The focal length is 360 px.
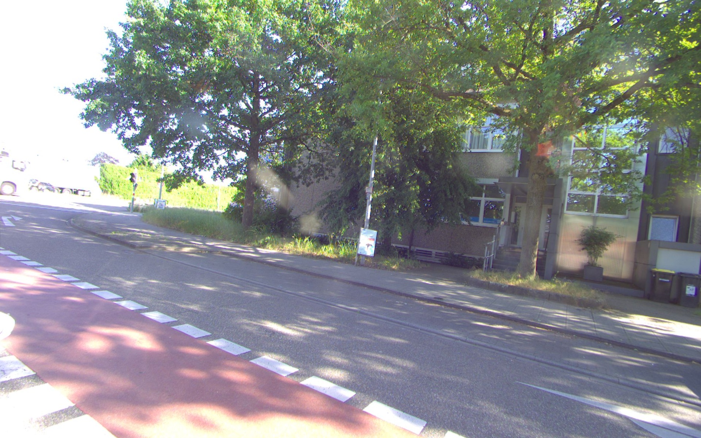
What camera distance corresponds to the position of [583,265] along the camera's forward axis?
53.4ft

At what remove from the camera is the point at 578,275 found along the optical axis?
52.8 ft

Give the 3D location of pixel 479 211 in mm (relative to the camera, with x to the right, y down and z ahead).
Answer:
(7868, -1060, 22229)

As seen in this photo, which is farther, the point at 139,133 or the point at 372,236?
the point at 139,133

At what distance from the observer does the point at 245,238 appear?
1560 cm

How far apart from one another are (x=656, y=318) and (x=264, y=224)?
15.2 m

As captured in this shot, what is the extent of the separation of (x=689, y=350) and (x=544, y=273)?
27.3ft

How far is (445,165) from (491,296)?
686cm

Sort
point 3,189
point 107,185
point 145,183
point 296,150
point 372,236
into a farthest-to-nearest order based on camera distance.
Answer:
point 145,183 > point 107,185 > point 3,189 > point 296,150 > point 372,236

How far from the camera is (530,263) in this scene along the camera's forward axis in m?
10.4

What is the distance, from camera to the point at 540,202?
33.9 feet

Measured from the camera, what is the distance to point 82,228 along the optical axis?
14.2 meters

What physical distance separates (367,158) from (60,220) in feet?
49.9

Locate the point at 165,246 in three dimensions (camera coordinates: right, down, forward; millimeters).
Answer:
(-6033, 543, 11676)

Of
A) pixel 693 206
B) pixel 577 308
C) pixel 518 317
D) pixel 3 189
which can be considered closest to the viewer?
pixel 518 317

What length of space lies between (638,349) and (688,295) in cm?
785

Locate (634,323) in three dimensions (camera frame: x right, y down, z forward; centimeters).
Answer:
(624, 201, 797)

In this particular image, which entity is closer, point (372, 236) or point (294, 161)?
point (372, 236)

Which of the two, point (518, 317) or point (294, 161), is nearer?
point (518, 317)

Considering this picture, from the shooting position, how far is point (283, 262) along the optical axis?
11172 mm

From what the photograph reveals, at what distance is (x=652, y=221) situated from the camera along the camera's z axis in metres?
15.8

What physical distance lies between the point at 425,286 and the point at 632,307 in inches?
237

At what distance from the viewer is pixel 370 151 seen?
13611 millimetres
